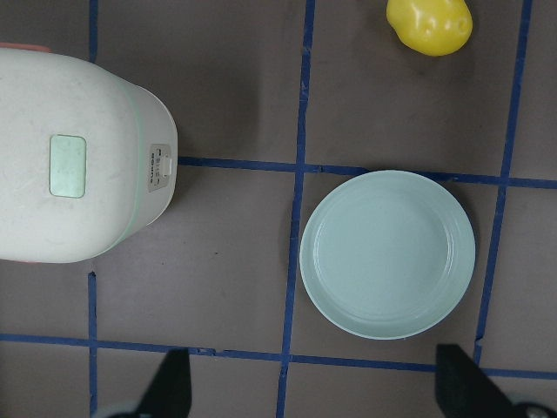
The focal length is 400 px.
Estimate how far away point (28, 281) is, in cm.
50.8
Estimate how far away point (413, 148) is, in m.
0.472
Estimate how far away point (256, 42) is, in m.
0.458
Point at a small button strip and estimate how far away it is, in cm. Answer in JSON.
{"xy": [159, 165], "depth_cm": 38.3}
